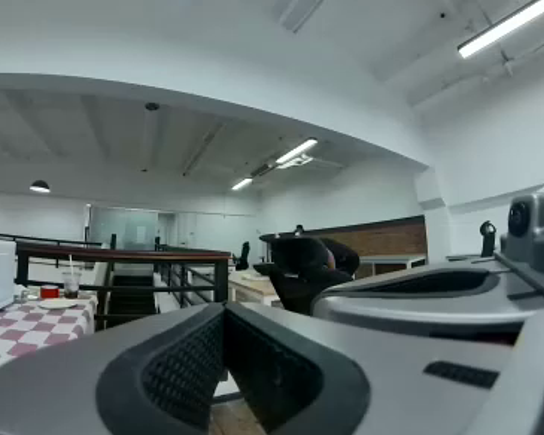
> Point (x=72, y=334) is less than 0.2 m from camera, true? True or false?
False.
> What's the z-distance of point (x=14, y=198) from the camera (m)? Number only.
2.99
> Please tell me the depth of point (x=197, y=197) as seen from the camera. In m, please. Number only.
5.28
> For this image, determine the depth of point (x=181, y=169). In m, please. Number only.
5.07
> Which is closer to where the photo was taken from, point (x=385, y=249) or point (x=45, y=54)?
point (x=45, y=54)
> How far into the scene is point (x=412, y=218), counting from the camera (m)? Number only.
3.67
